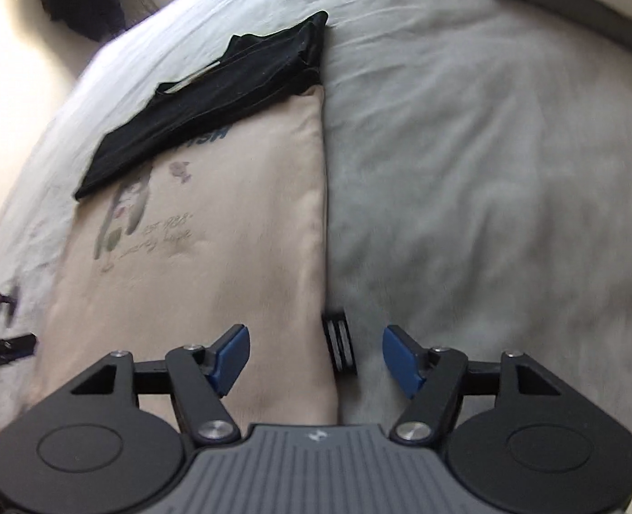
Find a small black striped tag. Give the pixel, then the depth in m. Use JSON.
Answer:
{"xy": [339, 344], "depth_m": 0.163}

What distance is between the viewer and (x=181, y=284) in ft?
0.756

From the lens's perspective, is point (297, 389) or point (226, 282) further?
point (226, 282)

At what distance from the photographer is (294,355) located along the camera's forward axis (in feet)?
0.557

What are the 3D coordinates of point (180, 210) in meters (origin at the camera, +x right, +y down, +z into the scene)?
(-0.116, -0.039, 0.270)

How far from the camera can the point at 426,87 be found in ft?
0.724

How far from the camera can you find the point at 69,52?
1585 millimetres

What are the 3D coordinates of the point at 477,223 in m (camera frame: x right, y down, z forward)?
(0.084, -0.017, 0.161)

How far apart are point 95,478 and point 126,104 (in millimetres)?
692

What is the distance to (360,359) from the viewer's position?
6.24 inches

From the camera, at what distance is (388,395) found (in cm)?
14.5

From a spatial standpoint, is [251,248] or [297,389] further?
[251,248]

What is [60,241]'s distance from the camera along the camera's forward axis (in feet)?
1.324

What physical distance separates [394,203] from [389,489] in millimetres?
165

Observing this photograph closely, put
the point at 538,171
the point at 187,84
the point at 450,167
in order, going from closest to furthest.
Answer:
the point at 538,171
the point at 450,167
the point at 187,84

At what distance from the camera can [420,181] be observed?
18.8 centimetres

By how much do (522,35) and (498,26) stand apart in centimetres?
2.6

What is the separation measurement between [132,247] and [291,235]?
17.5cm
